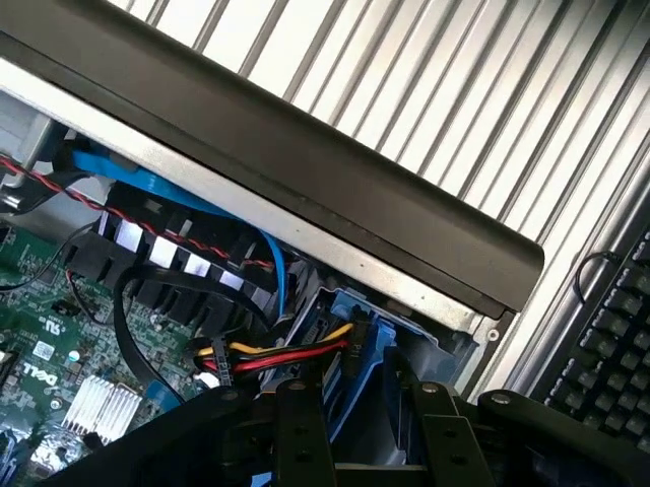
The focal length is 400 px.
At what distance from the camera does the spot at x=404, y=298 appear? 15.7 centimeters.
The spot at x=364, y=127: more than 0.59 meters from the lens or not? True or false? False.
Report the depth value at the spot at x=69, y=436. 30.4 centimeters.
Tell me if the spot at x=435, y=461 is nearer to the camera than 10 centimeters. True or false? True.
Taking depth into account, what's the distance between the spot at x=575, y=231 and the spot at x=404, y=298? 26.0 centimeters.
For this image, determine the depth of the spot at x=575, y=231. 33.9 centimeters.
